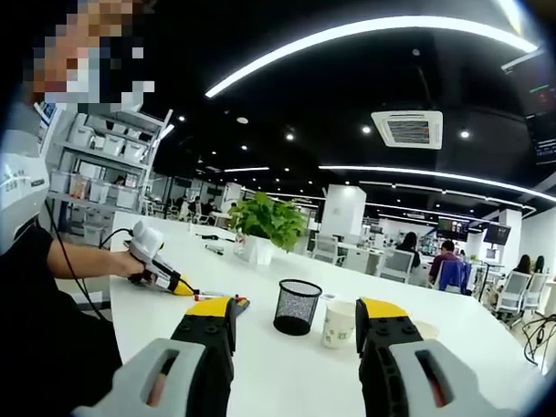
more distant of the spot at (257, 109) / the spot at (430, 276): spot at (257, 109)
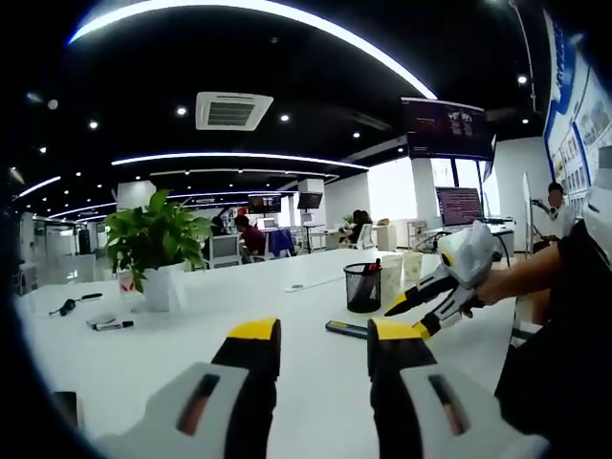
more distant of the spot at (213, 293) / the spot at (313, 143): spot at (313, 143)
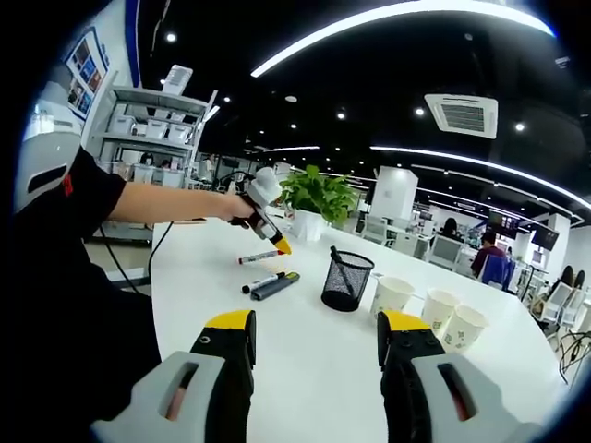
more distant of the spot at (351, 296) / the spot at (408, 137): spot at (408, 137)
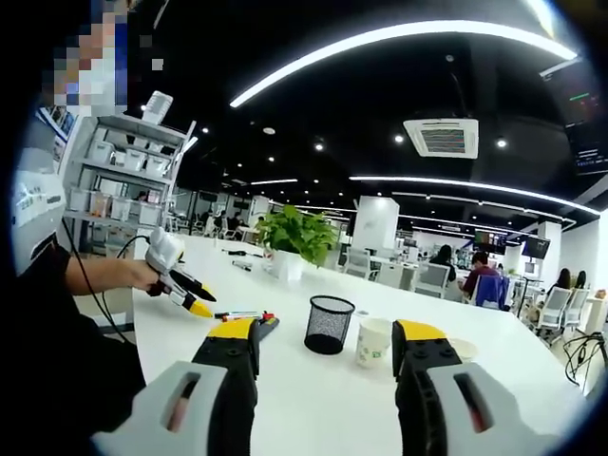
more distant of the spot at (218, 222) / the spot at (198, 138): spot at (218, 222)
